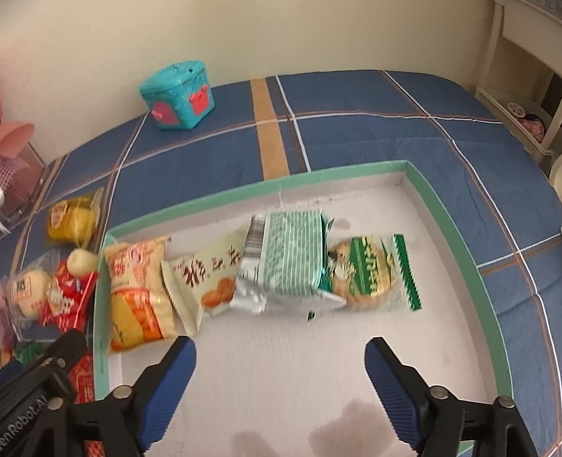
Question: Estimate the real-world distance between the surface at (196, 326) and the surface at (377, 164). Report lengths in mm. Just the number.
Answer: 199

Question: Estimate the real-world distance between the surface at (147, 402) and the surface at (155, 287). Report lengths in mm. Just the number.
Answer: 131

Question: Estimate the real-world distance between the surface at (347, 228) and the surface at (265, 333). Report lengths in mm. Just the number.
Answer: 108

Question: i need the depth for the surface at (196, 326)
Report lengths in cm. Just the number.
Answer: 17

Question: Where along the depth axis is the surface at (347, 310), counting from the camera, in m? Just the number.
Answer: 0.17

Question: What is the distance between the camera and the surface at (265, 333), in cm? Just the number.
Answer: 17

